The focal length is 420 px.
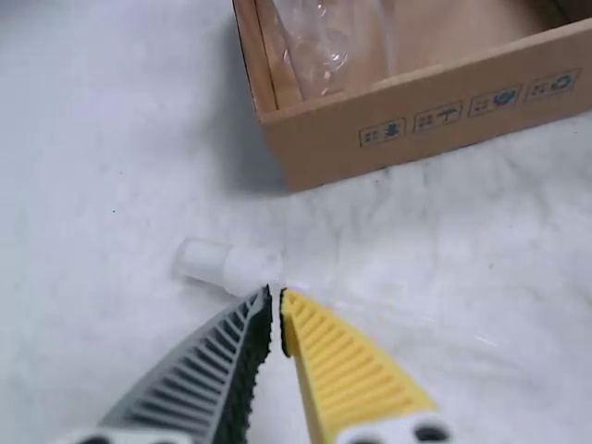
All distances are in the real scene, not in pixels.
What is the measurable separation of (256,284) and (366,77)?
0.12 m

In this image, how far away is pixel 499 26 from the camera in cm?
21.6

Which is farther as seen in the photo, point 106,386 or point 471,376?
point 106,386

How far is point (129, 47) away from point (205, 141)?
10.3 cm

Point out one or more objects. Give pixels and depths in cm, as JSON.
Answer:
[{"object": "box wall", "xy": [417, 119], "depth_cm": 16.7}]

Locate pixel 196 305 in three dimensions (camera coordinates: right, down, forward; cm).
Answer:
(-4.4, 3.6, 18.4)

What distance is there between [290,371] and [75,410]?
0.09 m

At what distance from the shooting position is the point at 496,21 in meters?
0.22

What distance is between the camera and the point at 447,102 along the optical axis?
0.16m

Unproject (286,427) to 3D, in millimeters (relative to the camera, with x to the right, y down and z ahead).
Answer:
(-4, 76, 155)

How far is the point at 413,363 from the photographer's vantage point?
6.15 inches

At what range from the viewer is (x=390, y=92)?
0.15m

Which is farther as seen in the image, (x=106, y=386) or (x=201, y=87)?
(x=201, y=87)

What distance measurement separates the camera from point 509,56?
0.15m

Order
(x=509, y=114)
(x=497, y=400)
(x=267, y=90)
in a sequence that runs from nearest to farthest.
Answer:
(x=497, y=400) < (x=509, y=114) < (x=267, y=90)

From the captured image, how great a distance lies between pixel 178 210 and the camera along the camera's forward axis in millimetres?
208

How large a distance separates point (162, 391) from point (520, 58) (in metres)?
0.15

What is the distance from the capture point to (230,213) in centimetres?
20.1
